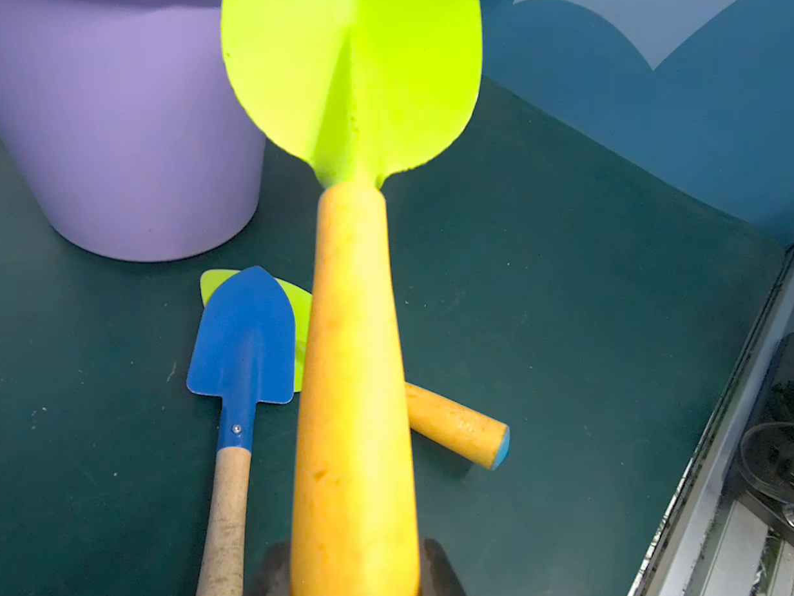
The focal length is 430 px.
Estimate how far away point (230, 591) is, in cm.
18.2
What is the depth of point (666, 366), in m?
0.329
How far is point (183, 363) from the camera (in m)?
0.255
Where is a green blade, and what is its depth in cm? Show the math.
Position in the image: (352, 39)
Opposite edges: (222, 34), (481, 34)
Size in the image = 481 - 222 = 259 px
True size ~ 7.7 cm
Depth = focal length * true size / size in the image = 430 * 7.7 / 259 = 12.8 cm
